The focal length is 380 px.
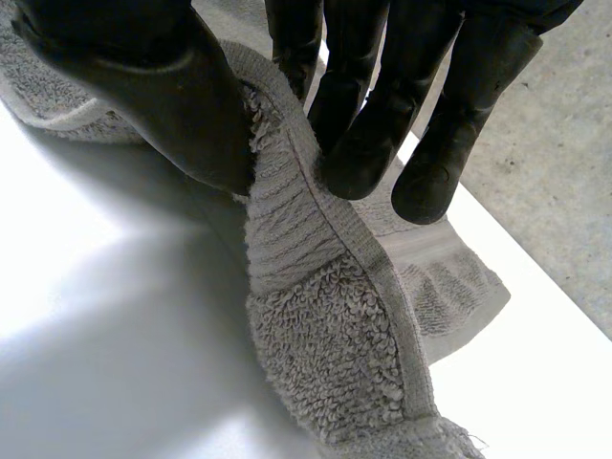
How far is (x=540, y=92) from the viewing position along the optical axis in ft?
1.812

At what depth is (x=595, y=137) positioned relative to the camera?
1.721ft

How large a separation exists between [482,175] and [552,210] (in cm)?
11.4

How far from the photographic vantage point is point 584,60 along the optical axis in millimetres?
517

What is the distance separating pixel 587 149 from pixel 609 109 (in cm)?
5.6

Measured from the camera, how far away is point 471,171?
0.624 metres

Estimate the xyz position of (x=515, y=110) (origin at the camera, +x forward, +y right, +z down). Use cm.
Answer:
(57.5, 32.8, -17.8)

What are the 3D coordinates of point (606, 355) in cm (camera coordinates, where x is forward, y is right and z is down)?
(50.5, 41.2, 17.5)

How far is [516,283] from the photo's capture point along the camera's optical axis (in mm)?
491

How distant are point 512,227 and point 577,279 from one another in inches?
4.66

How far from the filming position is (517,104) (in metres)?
0.571

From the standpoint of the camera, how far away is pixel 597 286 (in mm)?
552

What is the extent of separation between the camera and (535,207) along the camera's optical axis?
58.0cm

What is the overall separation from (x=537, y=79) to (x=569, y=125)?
8.2 cm

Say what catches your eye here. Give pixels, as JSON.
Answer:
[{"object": "woven hem", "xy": [297, 230]}]
